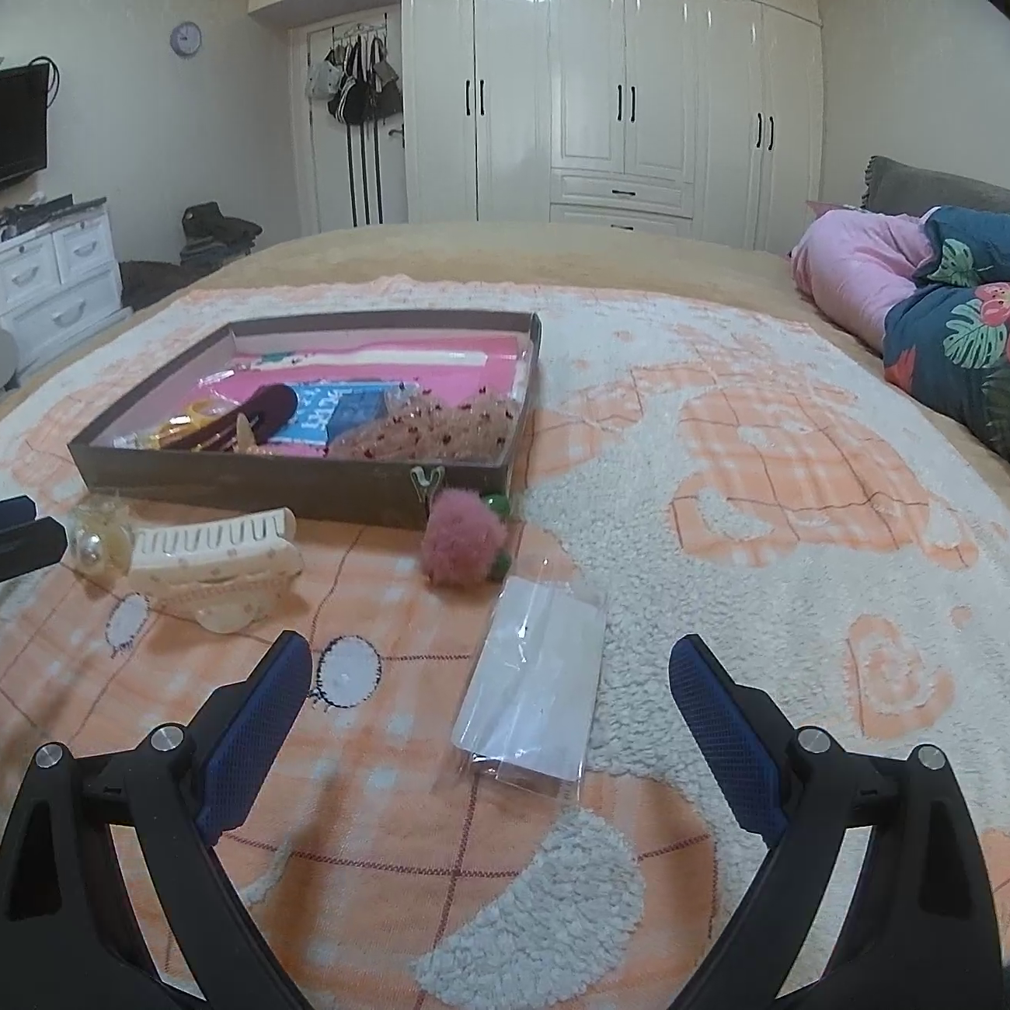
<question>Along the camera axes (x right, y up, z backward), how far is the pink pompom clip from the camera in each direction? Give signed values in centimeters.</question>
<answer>-1.1, -1.1, -18.1</answer>
